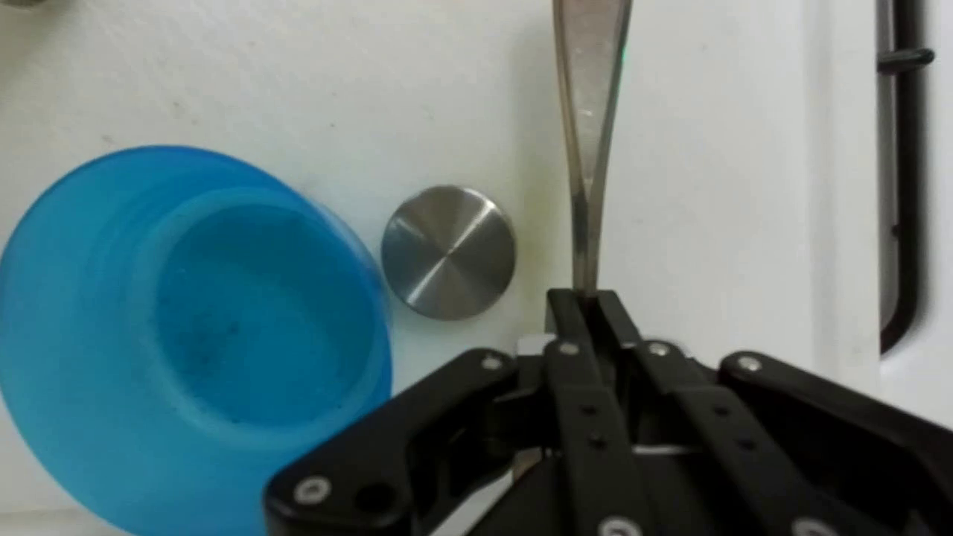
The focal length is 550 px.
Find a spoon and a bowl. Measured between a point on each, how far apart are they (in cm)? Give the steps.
Spoon: pixel (590, 133), depth ≈ 15.7 cm
Bowl: pixel (96, 313), depth ≈ 17.8 cm
Difference across the image ≈ 16.6 cm
Depth difference = 17.8 − 15.7 = 2.1 cm
Total distance = √(difference across the image² + depth difference²) = √(16.6² + 2.1²) = 16.7 cm
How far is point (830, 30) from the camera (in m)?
0.171
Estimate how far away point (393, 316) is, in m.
0.197
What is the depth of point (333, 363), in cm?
20.0
